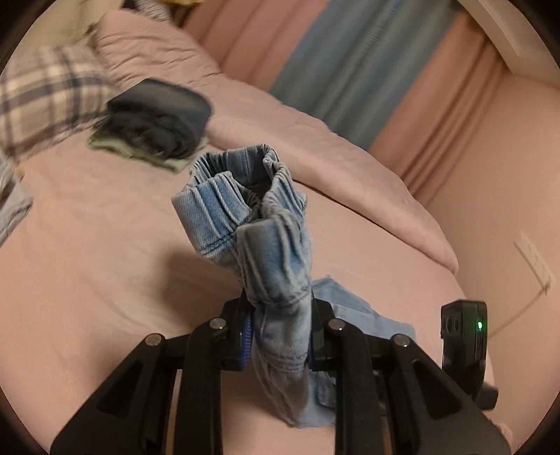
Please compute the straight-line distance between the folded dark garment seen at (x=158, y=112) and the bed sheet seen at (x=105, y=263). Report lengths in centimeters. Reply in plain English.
roughly 24.9 centimetres
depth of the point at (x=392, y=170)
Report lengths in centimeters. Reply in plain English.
Looks like 126.5 centimetres.
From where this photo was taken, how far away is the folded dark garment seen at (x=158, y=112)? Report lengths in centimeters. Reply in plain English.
The depth is 27.0 centimetres.
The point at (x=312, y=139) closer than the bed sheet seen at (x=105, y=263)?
no
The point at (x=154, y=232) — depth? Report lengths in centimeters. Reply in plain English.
Maybe 22.3 centimetres.
